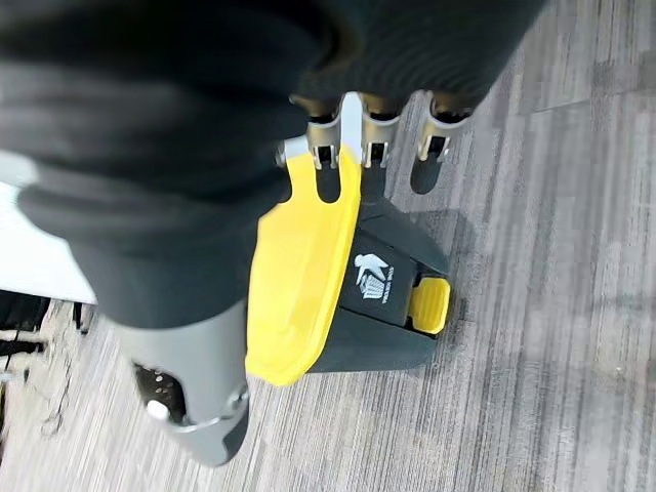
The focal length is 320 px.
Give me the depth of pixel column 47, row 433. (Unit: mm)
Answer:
Somewhere near 1909 millimetres.
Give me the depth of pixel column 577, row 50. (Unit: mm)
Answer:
Somewhere near 631 millimetres.
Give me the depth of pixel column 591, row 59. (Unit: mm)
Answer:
Somewhere near 611 millimetres.
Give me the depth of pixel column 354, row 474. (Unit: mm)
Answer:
Somewhere near 684 millimetres.
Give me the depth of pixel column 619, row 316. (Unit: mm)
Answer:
Somewhere near 490 millimetres.
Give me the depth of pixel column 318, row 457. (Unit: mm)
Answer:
Somewhere near 749 millimetres.
